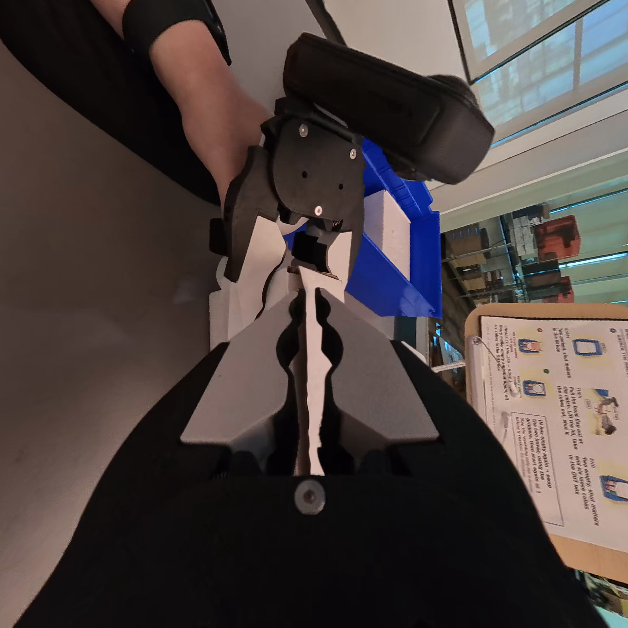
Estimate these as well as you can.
Tell me how far it is between point column 593, row 242 and point column 151, row 322. Report lengths in mm. Answer in JSON. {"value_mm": 5588}
So which is further, point column 621, row 594 or point column 458, row 422? Answer in JSON. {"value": "point column 621, row 594"}
Let me know the depth of point column 593, row 242. Report lengths in mm. Answer in JSON. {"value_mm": 3793}
